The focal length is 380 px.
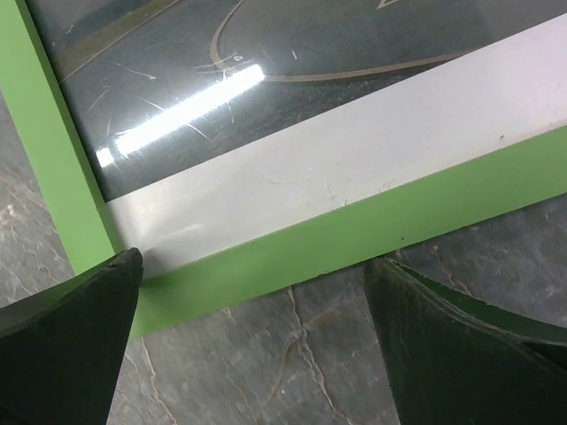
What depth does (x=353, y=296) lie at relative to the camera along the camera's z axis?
0.519ft

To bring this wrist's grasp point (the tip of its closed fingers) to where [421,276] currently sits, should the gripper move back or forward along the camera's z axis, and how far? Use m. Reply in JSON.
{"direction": "back", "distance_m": 0.033}

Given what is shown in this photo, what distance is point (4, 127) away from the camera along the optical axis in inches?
6.46

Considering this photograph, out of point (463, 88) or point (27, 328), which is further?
point (463, 88)

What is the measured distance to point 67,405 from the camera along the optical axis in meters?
0.088

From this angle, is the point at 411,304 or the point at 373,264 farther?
the point at 373,264

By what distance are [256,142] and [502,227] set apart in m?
0.099

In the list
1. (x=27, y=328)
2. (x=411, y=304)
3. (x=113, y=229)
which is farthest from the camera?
(x=113, y=229)

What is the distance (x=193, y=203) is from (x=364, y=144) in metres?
0.073

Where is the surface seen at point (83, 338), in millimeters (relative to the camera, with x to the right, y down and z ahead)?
(-52, 33, 96)

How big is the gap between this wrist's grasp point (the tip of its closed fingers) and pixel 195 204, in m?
0.034

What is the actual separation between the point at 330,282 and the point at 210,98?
0.294 ft

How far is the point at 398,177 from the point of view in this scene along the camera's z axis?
0.495ft

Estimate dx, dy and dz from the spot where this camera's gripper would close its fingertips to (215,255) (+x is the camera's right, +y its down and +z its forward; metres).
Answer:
(-0.016, 0.000, 0.010)

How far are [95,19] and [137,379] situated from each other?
15.6 centimetres

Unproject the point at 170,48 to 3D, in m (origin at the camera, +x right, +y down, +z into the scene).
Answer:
(-0.046, -0.067, 0.154)

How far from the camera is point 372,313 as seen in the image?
141 mm

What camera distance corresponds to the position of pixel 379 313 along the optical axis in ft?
0.437

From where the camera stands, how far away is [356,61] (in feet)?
0.487

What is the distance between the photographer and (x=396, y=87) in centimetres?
14.8

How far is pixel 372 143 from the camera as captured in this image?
15.1 centimetres

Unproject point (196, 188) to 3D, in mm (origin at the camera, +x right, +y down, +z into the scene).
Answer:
(-37, -10, 158)

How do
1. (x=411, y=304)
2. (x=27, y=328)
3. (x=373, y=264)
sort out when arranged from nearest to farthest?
(x=27, y=328)
(x=411, y=304)
(x=373, y=264)

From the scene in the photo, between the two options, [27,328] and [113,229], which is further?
[113,229]

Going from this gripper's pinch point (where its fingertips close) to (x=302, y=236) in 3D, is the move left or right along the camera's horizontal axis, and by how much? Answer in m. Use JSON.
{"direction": "right", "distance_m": 0.020}

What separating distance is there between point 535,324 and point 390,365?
52mm
